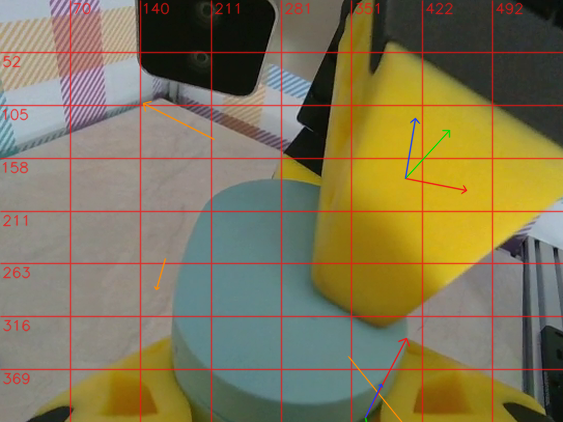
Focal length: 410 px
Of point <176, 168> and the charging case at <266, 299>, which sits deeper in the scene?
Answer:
point <176, 168>
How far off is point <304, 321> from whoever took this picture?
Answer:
around 0.063 m
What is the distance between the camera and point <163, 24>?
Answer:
around 0.125 m
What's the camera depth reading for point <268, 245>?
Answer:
around 0.075 m
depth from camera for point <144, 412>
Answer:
around 0.069 m
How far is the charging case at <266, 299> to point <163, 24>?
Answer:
around 0.100 m
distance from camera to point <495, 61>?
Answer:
around 0.060 m
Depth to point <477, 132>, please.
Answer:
around 0.055 m
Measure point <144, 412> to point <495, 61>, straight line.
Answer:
around 0.080 m
